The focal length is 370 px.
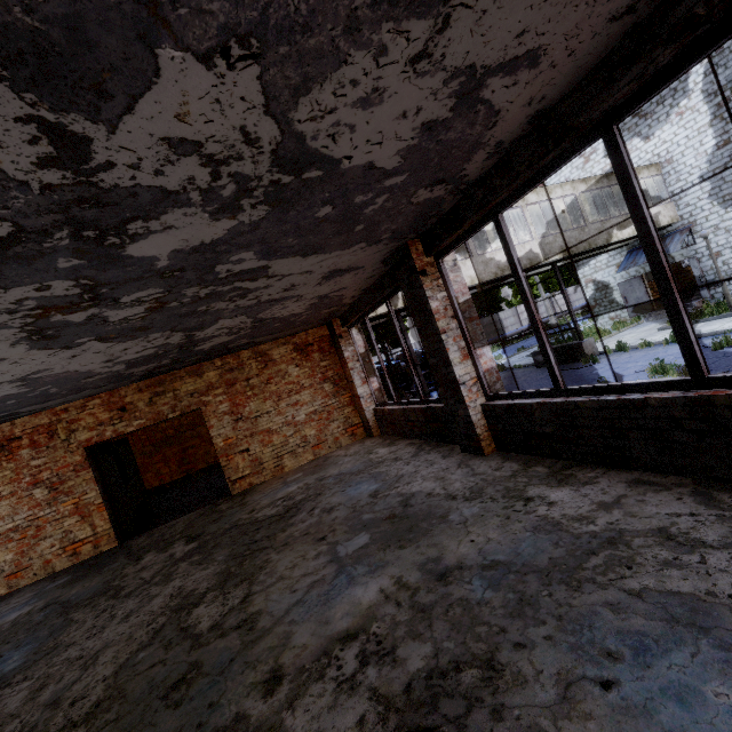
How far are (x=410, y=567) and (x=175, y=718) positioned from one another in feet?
6.15

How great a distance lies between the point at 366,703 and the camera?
2006 millimetres

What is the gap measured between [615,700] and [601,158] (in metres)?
26.1

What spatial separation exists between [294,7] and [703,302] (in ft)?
75.0

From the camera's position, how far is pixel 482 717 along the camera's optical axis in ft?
5.65

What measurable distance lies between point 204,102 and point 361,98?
2.89 ft

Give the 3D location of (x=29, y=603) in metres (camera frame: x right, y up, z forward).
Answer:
(-5.53, -3.89, 6.00)

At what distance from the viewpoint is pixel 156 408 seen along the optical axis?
8.35 m

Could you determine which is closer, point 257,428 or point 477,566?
point 477,566

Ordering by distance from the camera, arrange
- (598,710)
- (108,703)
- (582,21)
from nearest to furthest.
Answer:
(598,710), (582,21), (108,703)

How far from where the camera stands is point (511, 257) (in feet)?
13.1

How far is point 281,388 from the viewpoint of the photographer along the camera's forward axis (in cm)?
931

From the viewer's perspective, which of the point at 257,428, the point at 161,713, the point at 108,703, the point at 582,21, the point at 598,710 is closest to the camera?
the point at 598,710

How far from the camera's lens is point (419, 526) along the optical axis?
379 centimetres

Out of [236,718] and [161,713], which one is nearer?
[236,718]

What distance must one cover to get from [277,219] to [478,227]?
238 centimetres

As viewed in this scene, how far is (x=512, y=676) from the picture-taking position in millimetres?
1863

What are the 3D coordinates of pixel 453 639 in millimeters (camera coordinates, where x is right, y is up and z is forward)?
(531, -1662, 2221)

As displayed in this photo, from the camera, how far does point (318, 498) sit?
5992 millimetres

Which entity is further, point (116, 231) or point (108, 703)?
point (108, 703)

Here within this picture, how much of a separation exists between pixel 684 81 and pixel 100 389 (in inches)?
1008

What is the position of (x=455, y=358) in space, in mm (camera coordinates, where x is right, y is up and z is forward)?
(1261, 104, 5141)

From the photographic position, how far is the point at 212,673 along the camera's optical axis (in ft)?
8.89
